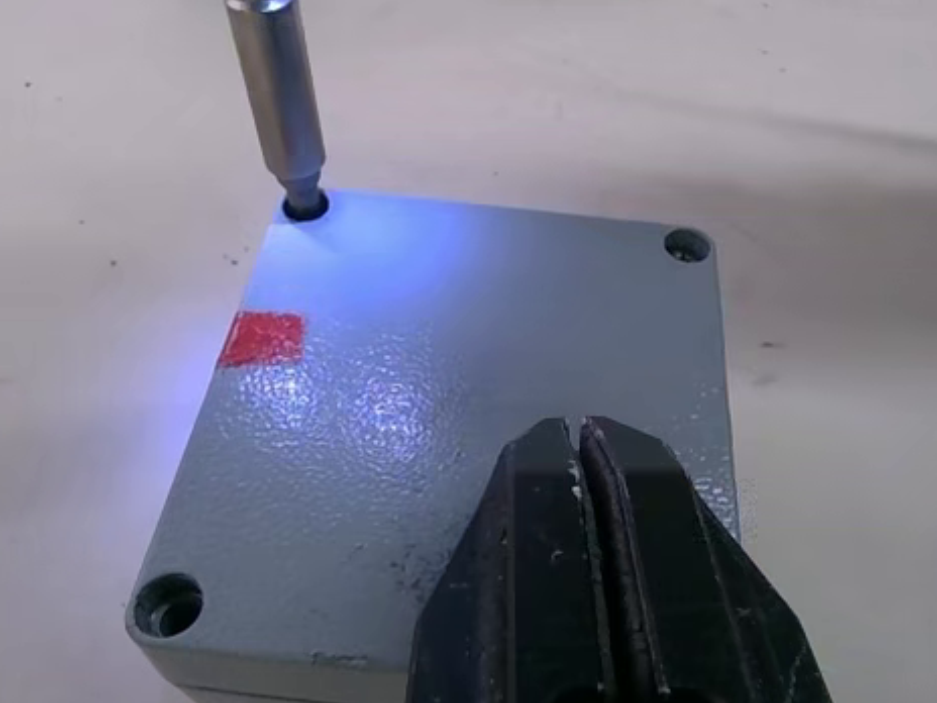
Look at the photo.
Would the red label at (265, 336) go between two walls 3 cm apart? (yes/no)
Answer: yes
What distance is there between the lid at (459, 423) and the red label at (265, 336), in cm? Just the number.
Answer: 3.1
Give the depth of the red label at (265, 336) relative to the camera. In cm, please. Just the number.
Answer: 11.4
